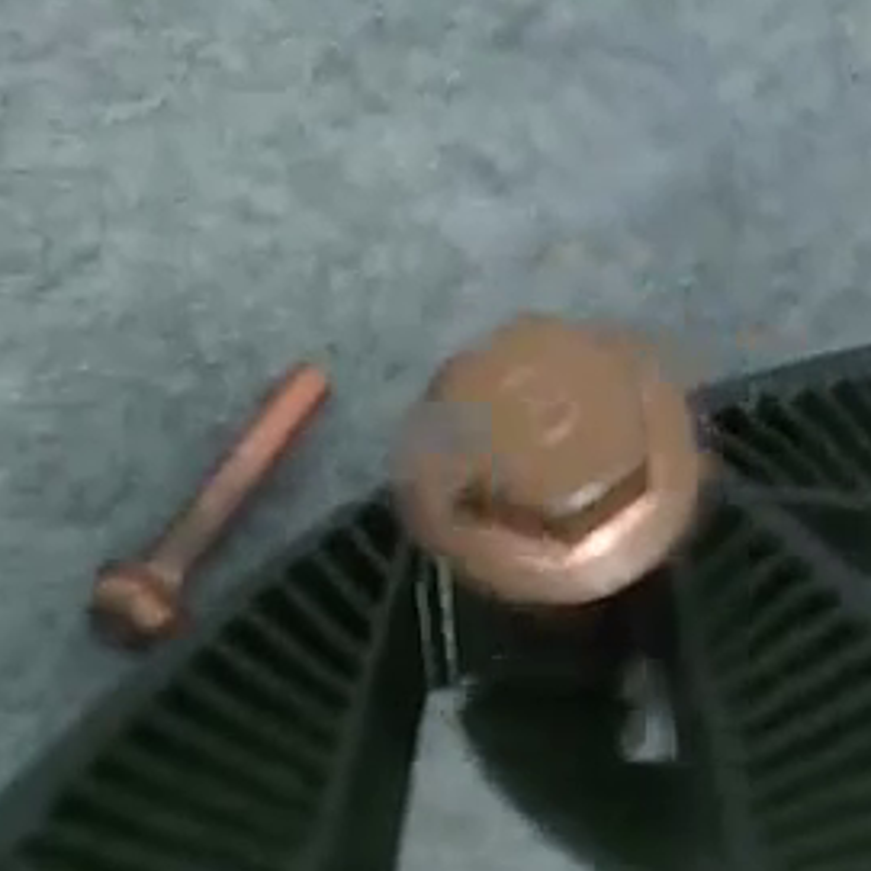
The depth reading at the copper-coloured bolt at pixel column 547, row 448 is 11.3 cm.
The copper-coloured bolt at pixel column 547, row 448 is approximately 2.4 cm in width.
